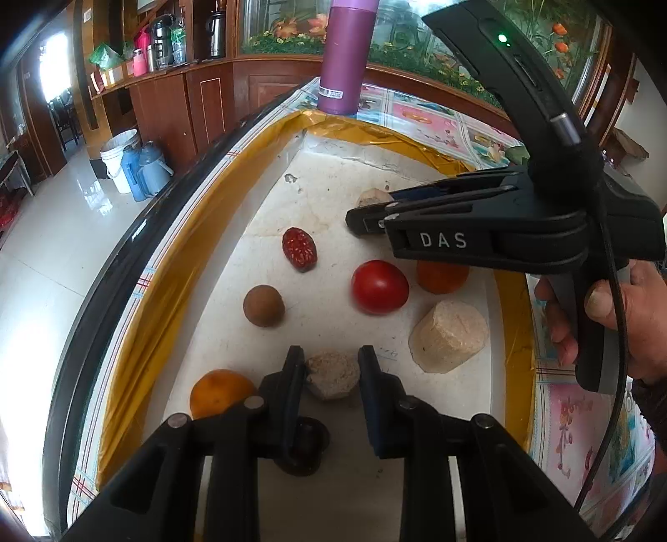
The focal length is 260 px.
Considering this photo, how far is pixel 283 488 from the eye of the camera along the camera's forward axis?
0.301ft

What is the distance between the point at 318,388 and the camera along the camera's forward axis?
108 mm

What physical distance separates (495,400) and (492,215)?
4.61 inches

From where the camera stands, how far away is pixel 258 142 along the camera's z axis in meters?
0.150

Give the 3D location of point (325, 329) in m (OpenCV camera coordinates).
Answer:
(-0.002, 0.023, 0.138)

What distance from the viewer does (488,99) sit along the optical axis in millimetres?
796

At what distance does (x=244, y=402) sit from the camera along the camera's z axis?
75 mm

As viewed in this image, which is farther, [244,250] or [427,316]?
[244,250]

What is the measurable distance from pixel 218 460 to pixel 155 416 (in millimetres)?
73

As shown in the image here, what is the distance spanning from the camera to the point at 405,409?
2.88 inches

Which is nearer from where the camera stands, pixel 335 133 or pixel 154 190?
pixel 335 133

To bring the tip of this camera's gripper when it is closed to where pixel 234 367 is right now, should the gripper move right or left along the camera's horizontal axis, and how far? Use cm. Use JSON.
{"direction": "left", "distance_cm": 4.8}

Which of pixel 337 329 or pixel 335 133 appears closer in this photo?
pixel 337 329

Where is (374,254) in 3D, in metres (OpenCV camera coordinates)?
(0.030, -0.023, 0.171)

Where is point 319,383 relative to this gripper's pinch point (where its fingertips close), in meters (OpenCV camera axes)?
(-0.004, 0.008, -0.022)

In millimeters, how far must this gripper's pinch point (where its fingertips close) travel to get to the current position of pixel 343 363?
19

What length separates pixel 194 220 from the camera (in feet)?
0.360

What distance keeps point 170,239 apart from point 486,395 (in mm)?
235

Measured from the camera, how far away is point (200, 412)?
0.085m

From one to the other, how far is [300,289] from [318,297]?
1.1cm

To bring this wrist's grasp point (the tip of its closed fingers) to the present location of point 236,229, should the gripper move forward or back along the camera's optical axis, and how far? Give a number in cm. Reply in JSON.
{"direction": "forward", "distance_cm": 2.3}

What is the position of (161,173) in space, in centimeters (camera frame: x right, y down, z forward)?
(-91.8, -62.1, 107.8)

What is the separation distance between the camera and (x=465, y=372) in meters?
0.133

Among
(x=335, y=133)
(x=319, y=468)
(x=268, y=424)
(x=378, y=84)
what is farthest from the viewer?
(x=378, y=84)

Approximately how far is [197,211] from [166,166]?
4.701 ft

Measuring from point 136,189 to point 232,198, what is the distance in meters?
1.545

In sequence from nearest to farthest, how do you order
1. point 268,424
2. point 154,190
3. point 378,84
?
1. point 268,424
2. point 378,84
3. point 154,190
